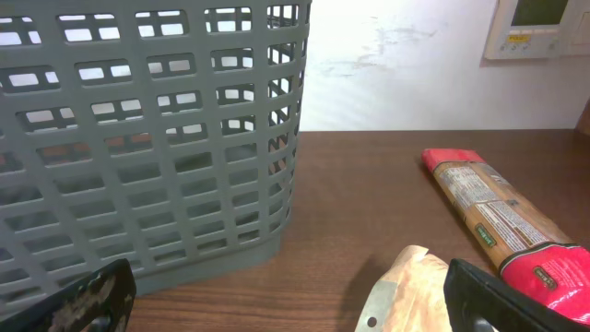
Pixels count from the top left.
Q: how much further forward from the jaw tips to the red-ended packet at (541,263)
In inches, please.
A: 5.3
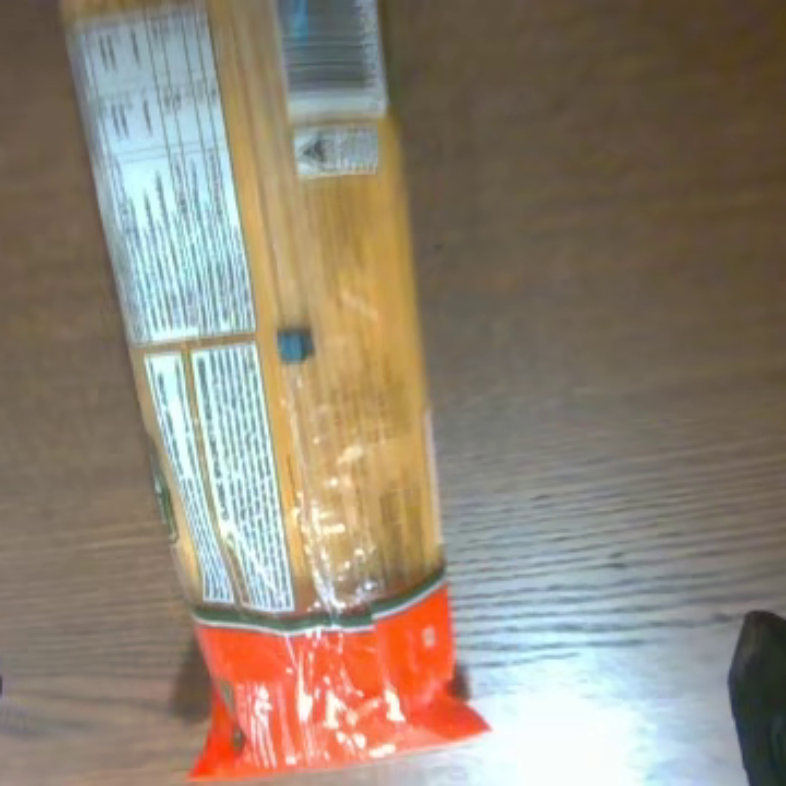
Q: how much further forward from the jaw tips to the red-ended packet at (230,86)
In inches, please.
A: 4.9
